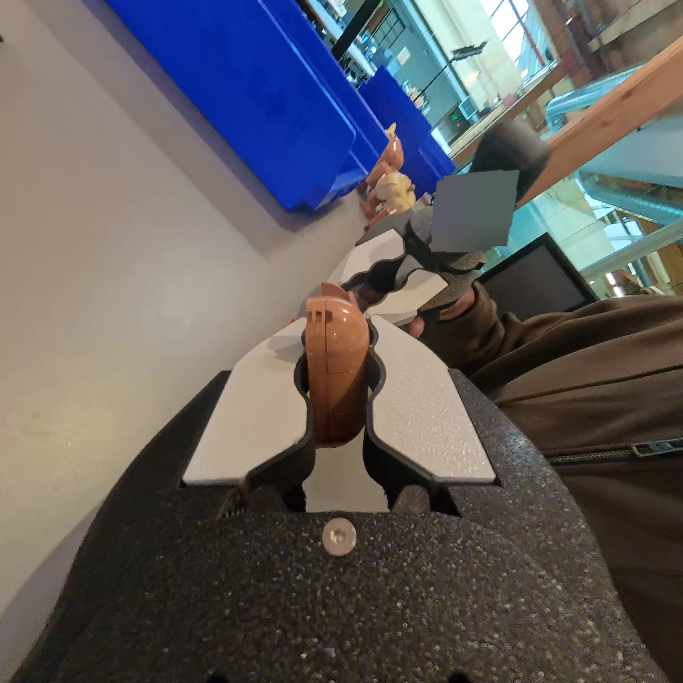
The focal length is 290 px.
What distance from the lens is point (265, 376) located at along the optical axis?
0.091 meters

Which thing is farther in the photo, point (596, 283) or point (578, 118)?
point (596, 283)

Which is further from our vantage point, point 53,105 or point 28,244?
point 53,105

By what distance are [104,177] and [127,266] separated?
2.50 inches

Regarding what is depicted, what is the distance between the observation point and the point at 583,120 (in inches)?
51.01

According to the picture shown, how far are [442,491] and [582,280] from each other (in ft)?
3.312

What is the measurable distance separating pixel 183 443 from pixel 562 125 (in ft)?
21.912

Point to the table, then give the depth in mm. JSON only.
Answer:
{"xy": [111, 295], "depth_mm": 141}

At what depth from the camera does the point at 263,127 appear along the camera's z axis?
26.4 centimetres

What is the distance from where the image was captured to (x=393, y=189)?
0.468 meters

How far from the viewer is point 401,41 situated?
4.696 meters

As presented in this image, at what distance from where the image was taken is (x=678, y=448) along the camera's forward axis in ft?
0.661

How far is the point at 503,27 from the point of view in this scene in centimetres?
445.1

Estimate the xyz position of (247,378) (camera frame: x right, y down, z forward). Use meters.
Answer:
(-0.030, 0.012, 0.090)

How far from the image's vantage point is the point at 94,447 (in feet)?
0.362

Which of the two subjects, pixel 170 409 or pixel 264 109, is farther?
pixel 264 109

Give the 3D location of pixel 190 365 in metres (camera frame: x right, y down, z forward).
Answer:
(-0.081, 0.013, 0.153)

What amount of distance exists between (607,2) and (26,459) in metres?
6.610
